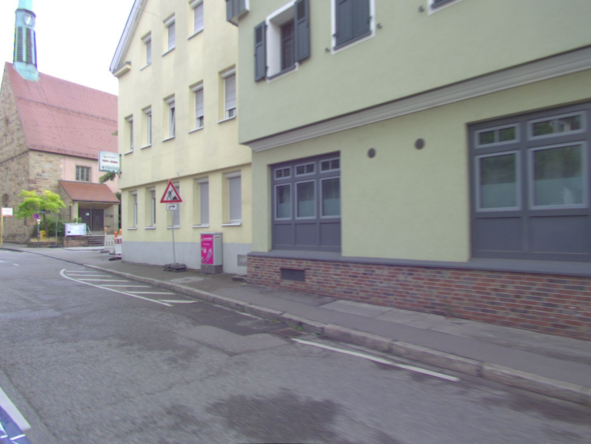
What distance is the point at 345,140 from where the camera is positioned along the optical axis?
727cm

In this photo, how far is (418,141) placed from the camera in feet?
20.5

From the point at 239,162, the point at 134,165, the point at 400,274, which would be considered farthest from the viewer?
the point at 134,165

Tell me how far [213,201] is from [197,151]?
1.74m

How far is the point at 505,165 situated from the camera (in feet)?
18.9

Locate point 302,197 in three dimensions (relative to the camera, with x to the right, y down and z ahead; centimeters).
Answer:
(16, -55, 868)

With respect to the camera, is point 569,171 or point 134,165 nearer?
point 569,171

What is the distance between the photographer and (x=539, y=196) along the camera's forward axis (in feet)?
17.0

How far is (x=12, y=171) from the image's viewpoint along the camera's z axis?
37.2 meters

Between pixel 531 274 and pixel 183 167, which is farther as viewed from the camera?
pixel 183 167

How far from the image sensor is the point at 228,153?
10.7m

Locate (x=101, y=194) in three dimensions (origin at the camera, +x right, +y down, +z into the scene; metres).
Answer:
(-20.90, -2.89, 38.67)

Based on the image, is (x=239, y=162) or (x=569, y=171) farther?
(x=239, y=162)

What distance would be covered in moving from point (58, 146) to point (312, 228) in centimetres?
3901

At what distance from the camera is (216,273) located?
1092cm

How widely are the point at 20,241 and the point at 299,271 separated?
3800 centimetres

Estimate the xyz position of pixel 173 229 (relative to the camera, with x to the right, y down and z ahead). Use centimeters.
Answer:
(-434, 25, 1287)

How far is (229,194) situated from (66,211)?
3189cm

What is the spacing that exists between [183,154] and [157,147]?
1.77 metres

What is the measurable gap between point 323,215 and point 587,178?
4.29 m

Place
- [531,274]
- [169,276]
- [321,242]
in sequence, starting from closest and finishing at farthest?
1. [531,274]
2. [321,242]
3. [169,276]

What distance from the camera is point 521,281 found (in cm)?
517

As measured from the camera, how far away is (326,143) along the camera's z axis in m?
7.62
